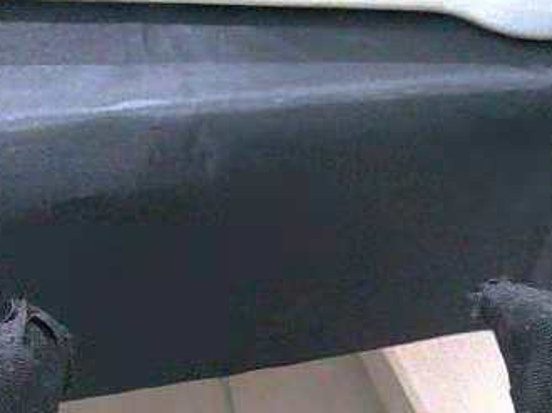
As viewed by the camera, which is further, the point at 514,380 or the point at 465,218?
the point at 465,218

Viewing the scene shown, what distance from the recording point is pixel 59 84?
18.7 centimetres

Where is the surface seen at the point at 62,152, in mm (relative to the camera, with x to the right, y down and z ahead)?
(-56, -14, 178)

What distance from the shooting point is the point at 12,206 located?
0.179 m

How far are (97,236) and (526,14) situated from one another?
0.156 meters

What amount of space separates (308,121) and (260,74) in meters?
0.022

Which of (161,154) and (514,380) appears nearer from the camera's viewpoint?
(514,380)

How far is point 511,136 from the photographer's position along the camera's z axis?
0.216 m

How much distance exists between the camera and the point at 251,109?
0.190 metres

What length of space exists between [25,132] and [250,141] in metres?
0.060

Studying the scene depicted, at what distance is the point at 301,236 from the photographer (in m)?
0.209

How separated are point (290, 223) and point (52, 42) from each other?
90 mm

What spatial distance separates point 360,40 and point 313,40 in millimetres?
16

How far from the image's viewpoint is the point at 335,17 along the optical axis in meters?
0.237

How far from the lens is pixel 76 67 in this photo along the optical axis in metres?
0.195

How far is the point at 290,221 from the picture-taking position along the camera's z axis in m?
0.205

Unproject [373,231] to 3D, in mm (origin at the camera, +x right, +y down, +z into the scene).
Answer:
(31, 8, 217)

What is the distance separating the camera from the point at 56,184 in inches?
7.07

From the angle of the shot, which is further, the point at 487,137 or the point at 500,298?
the point at 487,137

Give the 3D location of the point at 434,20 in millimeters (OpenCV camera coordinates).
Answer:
(54, -64, 242)

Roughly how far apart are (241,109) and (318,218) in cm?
4.2
